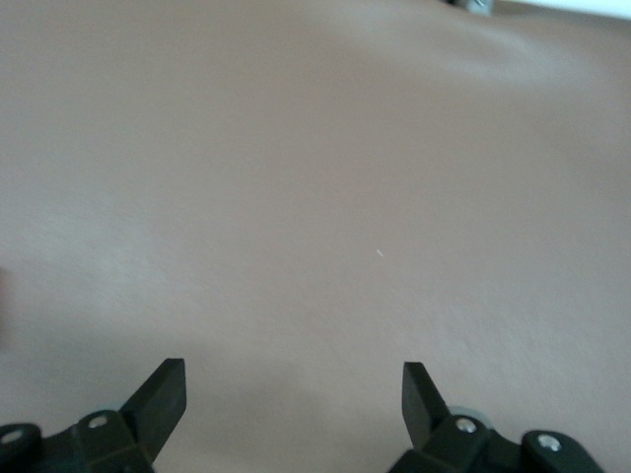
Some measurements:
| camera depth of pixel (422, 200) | 12.5 inches |
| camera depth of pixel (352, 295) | 11.6 inches |
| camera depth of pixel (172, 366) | 5.5 inches |
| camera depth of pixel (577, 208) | 12.6 inches |
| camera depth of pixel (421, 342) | 11.3 inches |
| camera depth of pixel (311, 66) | 13.7 inches |
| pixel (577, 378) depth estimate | 11.2 inches |
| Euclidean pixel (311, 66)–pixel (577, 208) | 10.3 inches |
